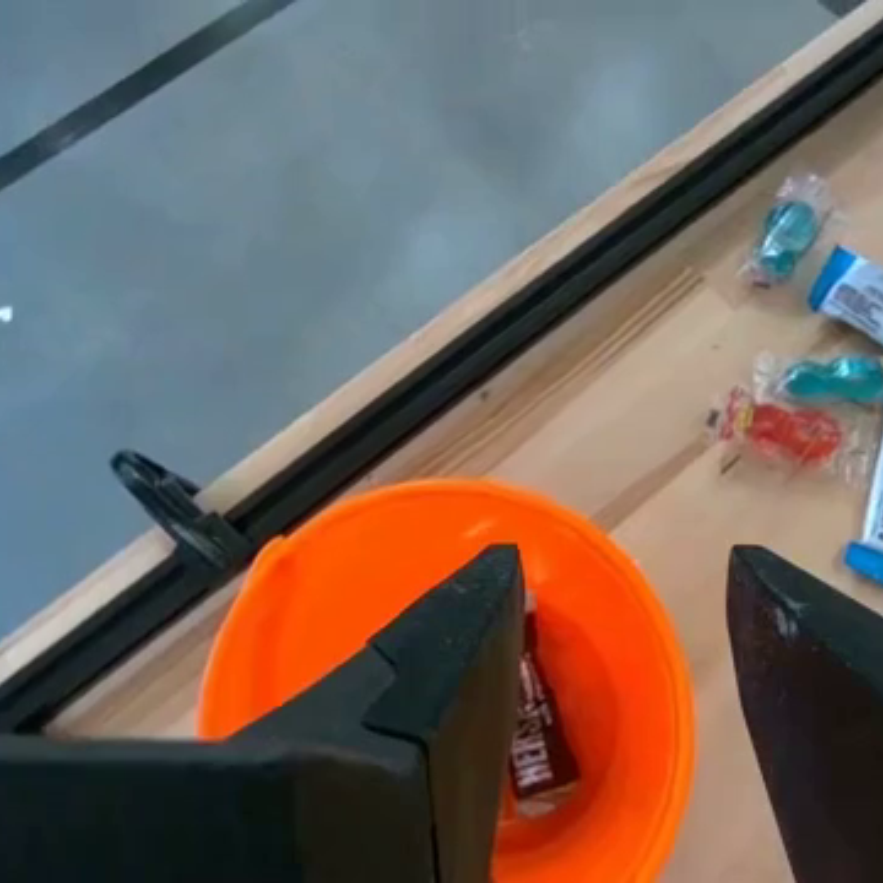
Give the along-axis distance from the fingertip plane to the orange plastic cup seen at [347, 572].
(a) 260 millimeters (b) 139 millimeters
b
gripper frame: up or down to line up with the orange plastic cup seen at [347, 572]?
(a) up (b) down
b
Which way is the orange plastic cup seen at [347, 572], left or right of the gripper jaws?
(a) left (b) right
a
